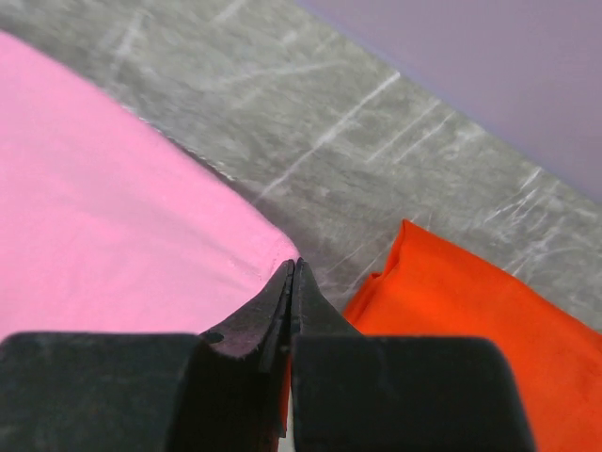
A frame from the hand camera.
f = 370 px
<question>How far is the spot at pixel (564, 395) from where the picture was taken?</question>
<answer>The camera is separated from the spot at pixel (564, 395) by 32.1 cm.</answer>
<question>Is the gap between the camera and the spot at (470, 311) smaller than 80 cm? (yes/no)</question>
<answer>Yes.</answer>
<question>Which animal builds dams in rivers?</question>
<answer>A beaver</answer>
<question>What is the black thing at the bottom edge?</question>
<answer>The robot's gripper</answer>
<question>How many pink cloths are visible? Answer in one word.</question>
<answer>One</answer>
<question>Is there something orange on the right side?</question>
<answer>Yes, there is an orange cloth on the right.</answer>
